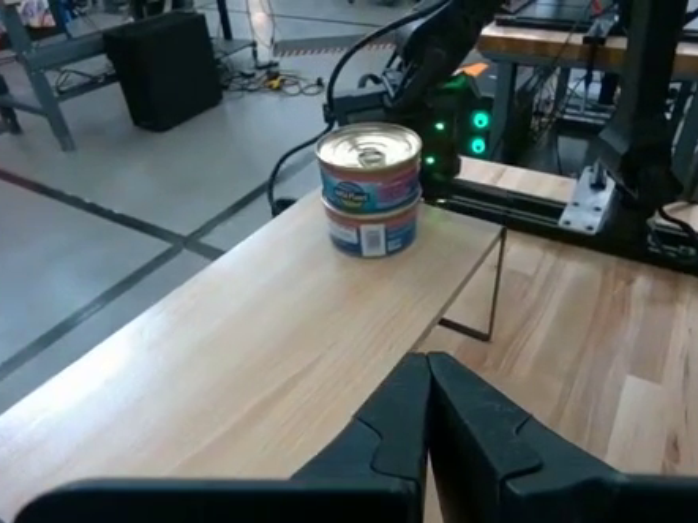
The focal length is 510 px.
The width across the carried tin at (368, 152) works out to 7.4 cm.
The camera sees the carried tin at (368, 152) at a depth of 39.4 cm.
